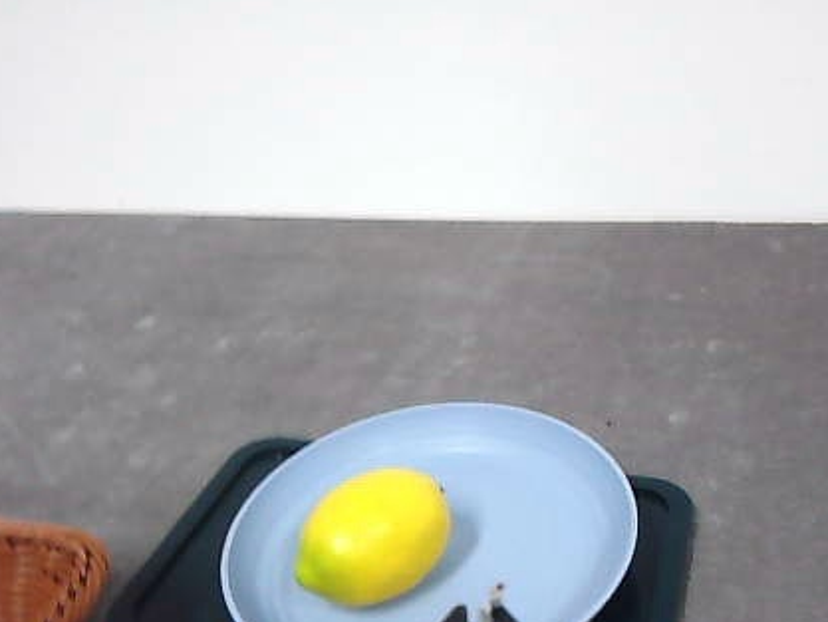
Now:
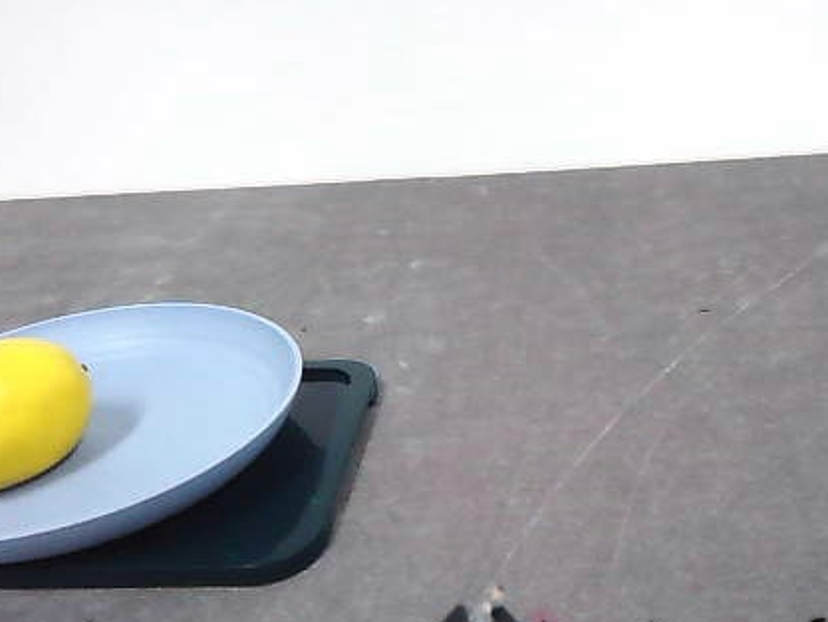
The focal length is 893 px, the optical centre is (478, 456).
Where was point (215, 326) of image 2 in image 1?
[542, 436]
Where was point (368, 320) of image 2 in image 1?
[672, 420]
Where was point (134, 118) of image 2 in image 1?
[434, 151]
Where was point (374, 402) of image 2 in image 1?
[689, 533]
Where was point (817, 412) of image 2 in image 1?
out of view
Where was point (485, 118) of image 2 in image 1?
[787, 167]
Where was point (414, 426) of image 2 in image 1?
[733, 569]
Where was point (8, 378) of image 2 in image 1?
[393, 517]
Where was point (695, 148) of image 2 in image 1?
out of view
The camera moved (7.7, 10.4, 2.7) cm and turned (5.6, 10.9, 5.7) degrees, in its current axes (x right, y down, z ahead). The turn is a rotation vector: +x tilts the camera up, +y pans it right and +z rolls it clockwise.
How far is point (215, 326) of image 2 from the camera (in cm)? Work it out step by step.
Same point in image 1: (542, 436)
Lens distortion: small
Without the rotation = (542, 436) rotated by (-5.6, -10.9, -5.7) degrees = (374, 526)
Shift in y = 526 - 326 = 200 px
Pixels from centre = 526 - 456 = 70 px
Depth = (focal length * move down - pixels from centre * move ahead) / shift = (893 * 10.4 - 70 * 2.7) / 200 = (9287.2 - 189) / 200 = 9098.2 / 200 = 45.5 cm
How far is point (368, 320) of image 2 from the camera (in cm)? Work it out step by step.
Same point in image 1: (672, 420)
Lens distortion: small
Without the rotation = (672, 420) rotated by (-5.6, -10.9, -5.7) degrees = (499, 497)
Shift in y = 497 - 320 = 177 px
Pixels from centre = 497 - 456 = 41 px
Depth = (focal length * move down - pixels from centre * move ahead) / shift = (893 * 10.4 - 41 * 2.7) / 177 = (9287.2 - 110.7) / 177 = 9176.5 / 177 = 51.8 cm
